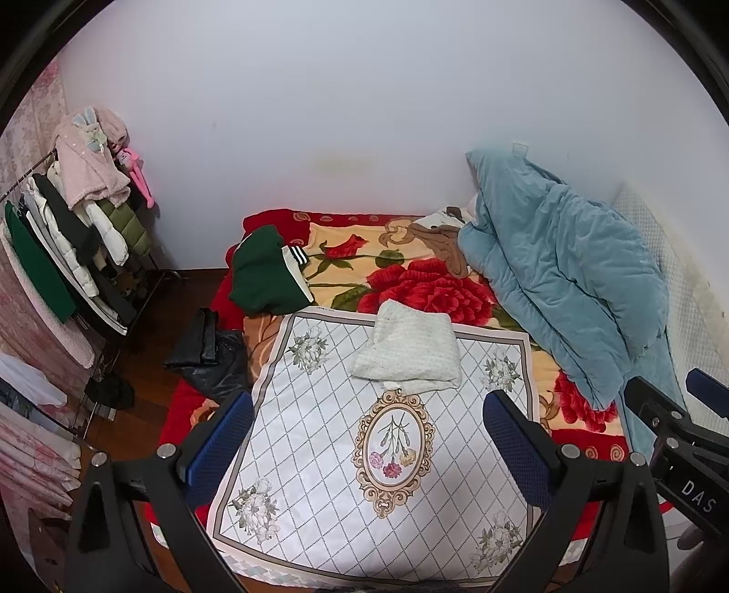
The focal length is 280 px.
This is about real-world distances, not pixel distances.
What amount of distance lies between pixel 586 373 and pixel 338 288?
2.932 feet

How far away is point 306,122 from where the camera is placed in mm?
942

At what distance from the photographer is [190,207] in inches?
49.15

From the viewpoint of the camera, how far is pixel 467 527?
0.472 meters

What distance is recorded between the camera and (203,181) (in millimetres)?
1134

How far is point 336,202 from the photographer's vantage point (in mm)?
1233

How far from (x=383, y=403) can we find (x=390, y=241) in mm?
683

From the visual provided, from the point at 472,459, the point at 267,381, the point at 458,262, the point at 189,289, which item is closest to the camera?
the point at 472,459

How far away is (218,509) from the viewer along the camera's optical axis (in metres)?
0.495

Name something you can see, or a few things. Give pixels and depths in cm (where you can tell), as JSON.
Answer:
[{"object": "clothes rack", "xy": [77, 238]}, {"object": "teal quilt", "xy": [561, 273], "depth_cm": 74.0}, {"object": "white diamond-patterned mat", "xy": [319, 456], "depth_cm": 60.9}, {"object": "folded white knit garment", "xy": [409, 351], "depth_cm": 72.4}, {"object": "red floral blanket", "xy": [409, 283], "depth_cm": 98.2}, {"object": "black bag", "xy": [209, 351], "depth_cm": 70.8}]

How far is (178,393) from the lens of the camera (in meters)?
0.692

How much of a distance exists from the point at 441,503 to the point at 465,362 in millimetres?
407

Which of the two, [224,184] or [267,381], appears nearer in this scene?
[267,381]

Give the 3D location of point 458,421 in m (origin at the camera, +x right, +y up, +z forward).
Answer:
(0.240, -0.291, 0.660)

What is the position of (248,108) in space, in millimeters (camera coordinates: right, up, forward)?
(-500, 851, 873)

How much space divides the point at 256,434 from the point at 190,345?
32.7 centimetres

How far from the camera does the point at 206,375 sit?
0.679 meters

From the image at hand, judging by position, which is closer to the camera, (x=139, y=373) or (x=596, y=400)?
(x=596, y=400)
